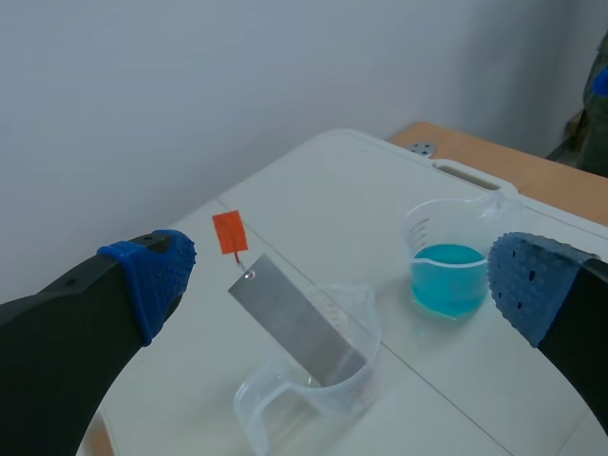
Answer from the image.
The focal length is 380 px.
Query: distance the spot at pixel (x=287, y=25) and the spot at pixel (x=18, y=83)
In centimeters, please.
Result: Best guess: 45.4 cm.
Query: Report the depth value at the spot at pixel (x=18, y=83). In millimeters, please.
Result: 502 mm from the camera.
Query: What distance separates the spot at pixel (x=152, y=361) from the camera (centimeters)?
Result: The spot at pixel (x=152, y=361) sits about 40.9 cm away.
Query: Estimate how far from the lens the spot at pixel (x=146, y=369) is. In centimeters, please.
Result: Looks like 40.3 cm.
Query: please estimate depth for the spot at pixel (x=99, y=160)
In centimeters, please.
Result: It's about 60.7 cm away.
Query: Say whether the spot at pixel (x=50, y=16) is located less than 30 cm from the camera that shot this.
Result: No
